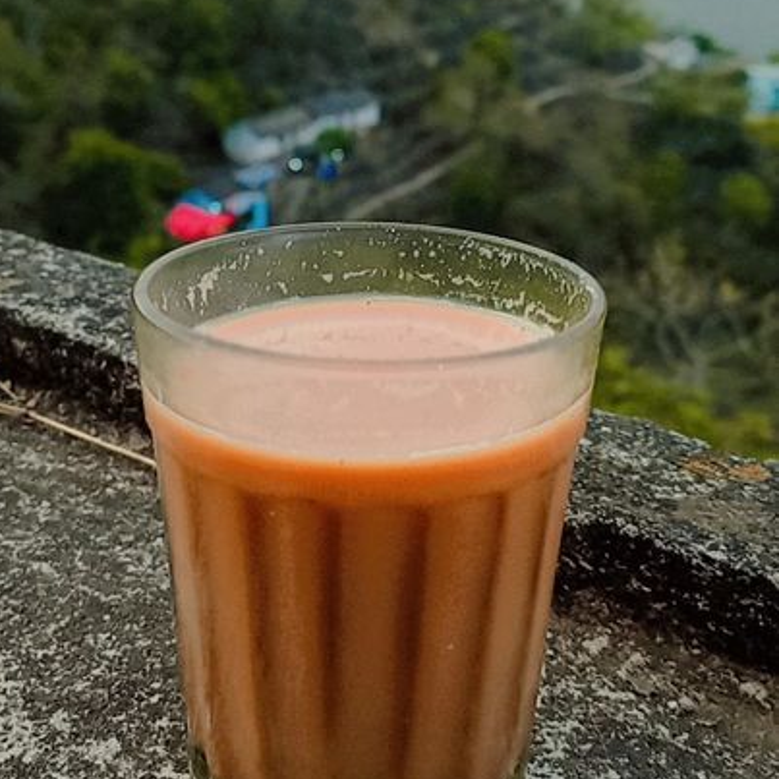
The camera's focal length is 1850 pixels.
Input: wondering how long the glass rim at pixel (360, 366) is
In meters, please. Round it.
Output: ~0.07 meters
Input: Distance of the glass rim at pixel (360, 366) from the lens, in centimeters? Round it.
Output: ~25 centimeters
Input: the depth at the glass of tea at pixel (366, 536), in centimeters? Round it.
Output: ~26 centimeters
